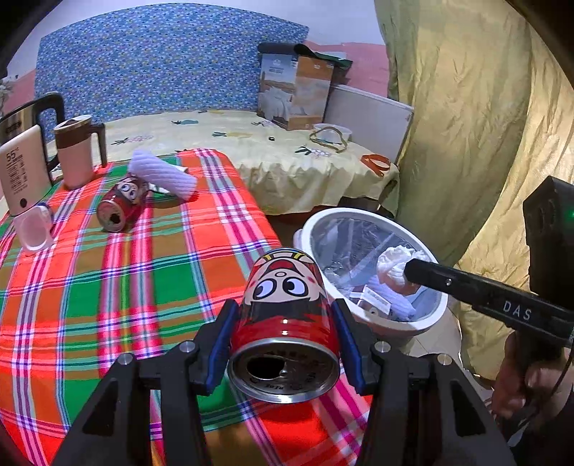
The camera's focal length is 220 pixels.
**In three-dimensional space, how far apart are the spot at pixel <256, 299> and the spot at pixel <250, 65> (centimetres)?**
162.0 cm.

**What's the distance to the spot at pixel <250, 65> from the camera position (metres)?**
1.101 m.

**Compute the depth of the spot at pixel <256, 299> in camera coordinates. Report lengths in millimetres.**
97 mm.

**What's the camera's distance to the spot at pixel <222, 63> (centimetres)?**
100.6 cm.

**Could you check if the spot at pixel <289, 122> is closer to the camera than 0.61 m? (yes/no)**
No.

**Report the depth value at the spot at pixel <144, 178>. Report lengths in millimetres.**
242 mm.

